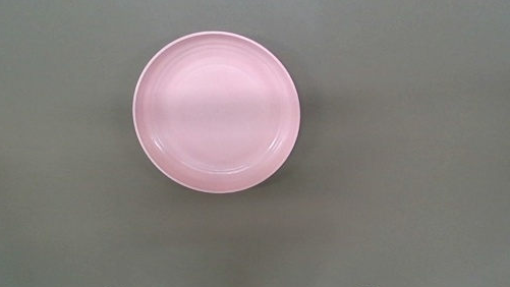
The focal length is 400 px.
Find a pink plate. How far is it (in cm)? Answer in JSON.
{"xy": [217, 104], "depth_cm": 48.2}
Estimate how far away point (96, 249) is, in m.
0.545
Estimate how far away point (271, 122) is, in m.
0.488
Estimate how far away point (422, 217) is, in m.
0.549
